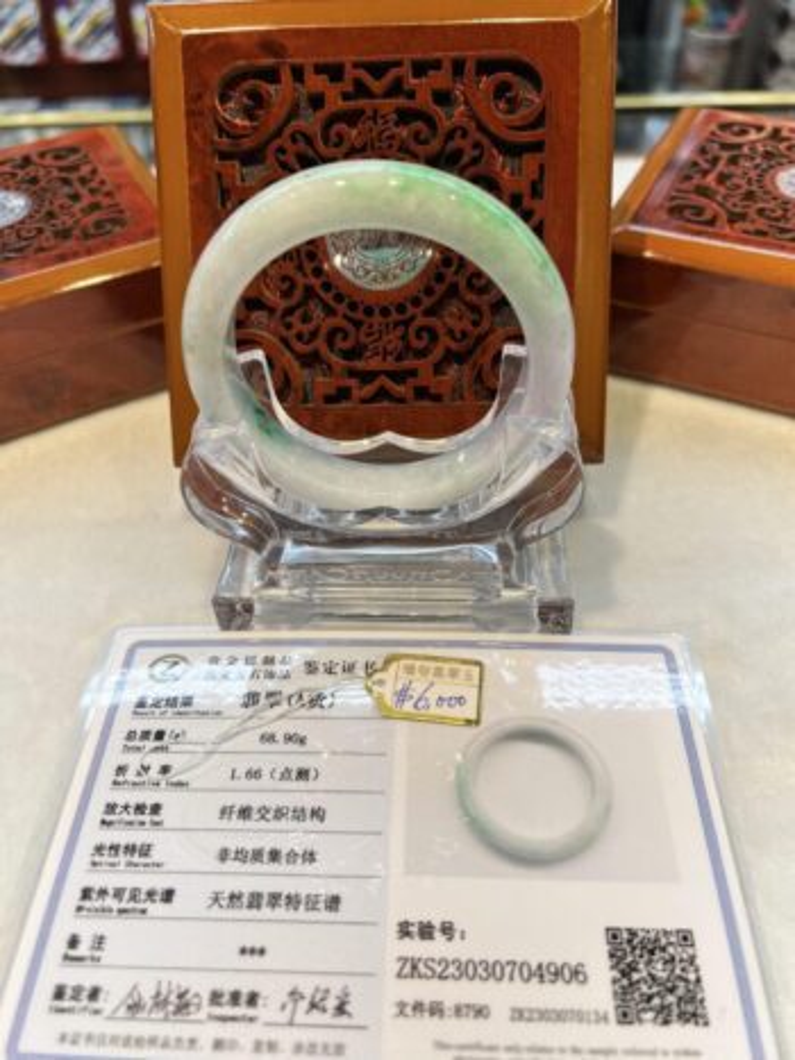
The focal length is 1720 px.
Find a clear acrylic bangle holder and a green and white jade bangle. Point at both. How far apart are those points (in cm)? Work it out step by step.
Clear acrylic bangle holder: at (387, 536), depth ≈ 35.9 cm
Green and white jade bangle: at (391, 214), depth ≈ 31.6 cm
Difference across the image ≈ 5.9 cm
Depth difference = 35.9 - 31.6 = 4.3 cm
Straight-line distance = sqrt(difference across the image^2 + depth difference^2) = sqrt(5.9^2 + 4.3^2) = 7.3 cm
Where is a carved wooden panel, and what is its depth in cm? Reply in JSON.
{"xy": [375, 284], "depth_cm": 37.8}
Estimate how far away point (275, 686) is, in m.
0.35
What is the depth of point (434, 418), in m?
0.39
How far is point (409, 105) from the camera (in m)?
0.37
